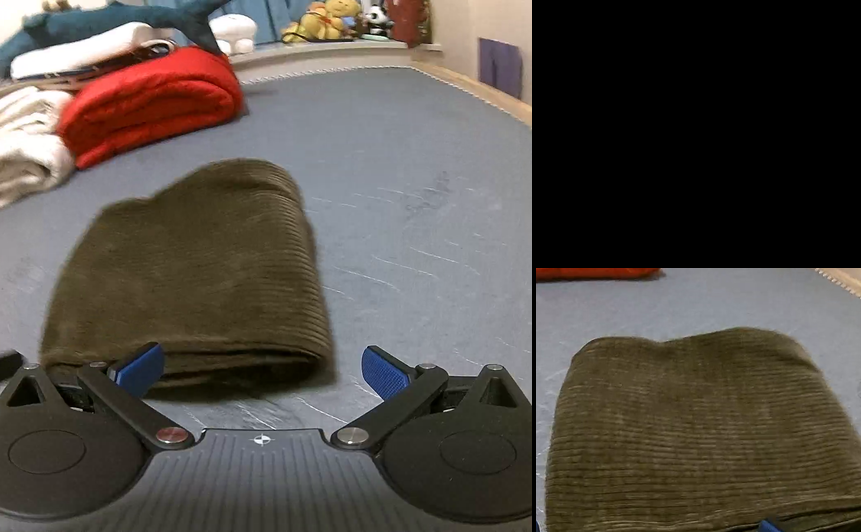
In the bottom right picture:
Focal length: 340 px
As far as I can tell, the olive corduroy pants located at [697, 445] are 30.0 cm from the camera.
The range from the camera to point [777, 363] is 39.8 cm.
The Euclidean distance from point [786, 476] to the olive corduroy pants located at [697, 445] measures 8.6 cm.
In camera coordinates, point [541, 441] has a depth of 35.1 cm.
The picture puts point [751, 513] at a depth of 24.4 cm.
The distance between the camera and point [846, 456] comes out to 31.2 cm.
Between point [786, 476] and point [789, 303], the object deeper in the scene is point [789, 303].
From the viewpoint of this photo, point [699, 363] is 38.8 cm away.
